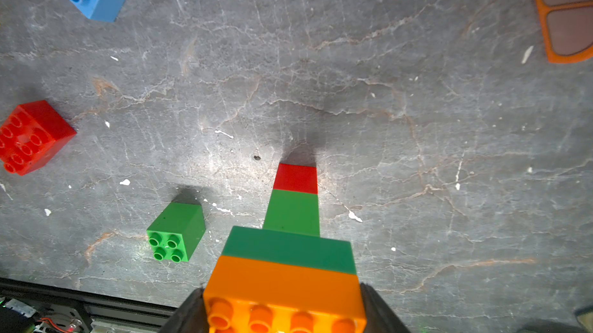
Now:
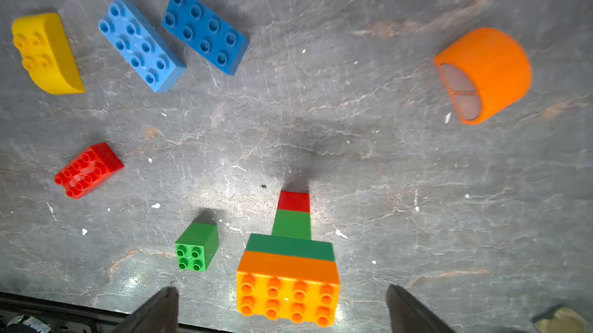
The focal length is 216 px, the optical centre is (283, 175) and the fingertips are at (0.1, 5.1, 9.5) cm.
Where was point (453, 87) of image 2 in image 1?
out of view
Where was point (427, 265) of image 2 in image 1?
[459, 253]
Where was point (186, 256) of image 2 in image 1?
[162, 245]
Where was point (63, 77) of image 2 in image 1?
out of view
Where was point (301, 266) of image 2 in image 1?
[305, 283]
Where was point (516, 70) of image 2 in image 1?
out of view
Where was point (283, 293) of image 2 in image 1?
[277, 326]
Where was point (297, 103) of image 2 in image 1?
[302, 35]
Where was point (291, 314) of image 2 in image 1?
out of view
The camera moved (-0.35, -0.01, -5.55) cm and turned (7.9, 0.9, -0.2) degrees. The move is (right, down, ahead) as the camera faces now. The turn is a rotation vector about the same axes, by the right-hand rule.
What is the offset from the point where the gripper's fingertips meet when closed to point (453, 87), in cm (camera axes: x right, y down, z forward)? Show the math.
Same point in image 1: out of view, so can't triangulate
Depth by eye: about 18.1 cm
Right of the camera: about 14.3 cm
Down from the camera: about -7.0 cm
From the fingertips = (right, down, depth) - fingertips = (14.3, -7.0, 18.1) - (0.1, 5.1, 9.5) = (14.2, -12.1, 8.6) cm
Between the fingers? no
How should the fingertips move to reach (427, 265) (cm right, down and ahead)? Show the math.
Same point in image 1: (459, 253)
Lens distortion: small
Without the rotation = (459, 253) rotated by (-7.9, -0.9, 0.2) degrees = (464, 288)
Shift in x = 464 - 427 = 37 px
Pixels from centre = 464 - 283 = 181 px
Depth = (focal length * move right - pixels from centre * move ahead) / shift = (216 * (-0.35) - 181 * (-5.55)) / 37 = (-75.6 - (-1004.55)) / 37 = 928.95 / 37 = 25.1 cm
Right of the camera: about 16.9 cm
Down from the camera: about 9.7 cm
From the fingertips = (right, down, depth) - fingertips = (16.9, 9.7, 25.1) - (0.1, 5.1, 9.5) = (16.8, 4.6, 15.6) cm
Between the fingers? no
